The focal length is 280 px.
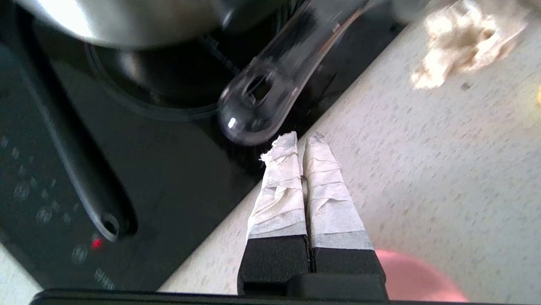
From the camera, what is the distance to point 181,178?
244mm

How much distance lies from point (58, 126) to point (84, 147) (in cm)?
2.9

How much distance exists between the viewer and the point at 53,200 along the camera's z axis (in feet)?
0.788

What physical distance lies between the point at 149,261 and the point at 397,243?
0.707 feet

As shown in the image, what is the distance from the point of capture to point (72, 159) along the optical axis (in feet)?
0.762

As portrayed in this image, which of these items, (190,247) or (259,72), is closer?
(259,72)

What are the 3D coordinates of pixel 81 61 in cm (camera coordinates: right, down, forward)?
(-17.8, -8.9, 25.5)

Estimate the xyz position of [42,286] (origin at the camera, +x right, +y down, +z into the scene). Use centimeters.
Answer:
(-19.6, 11.1, 23.4)

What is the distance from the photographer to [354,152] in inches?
9.72

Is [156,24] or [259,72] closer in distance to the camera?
[259,72]

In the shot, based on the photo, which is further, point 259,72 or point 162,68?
point 162,68

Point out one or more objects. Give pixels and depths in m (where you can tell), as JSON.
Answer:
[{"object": "clear handle", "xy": [271, 84]}, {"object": "speckled table", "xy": [444, 178], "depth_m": 0.243}, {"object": "pink plate", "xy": [416, 277], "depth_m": 0.235}, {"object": "crumpled rag", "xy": [460, 46], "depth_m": 0.241}]

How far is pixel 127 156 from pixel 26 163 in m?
0.089

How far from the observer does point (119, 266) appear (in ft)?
0.772

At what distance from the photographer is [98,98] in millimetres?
252

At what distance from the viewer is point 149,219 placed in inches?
9.47

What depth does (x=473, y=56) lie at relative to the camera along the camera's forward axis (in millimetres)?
242
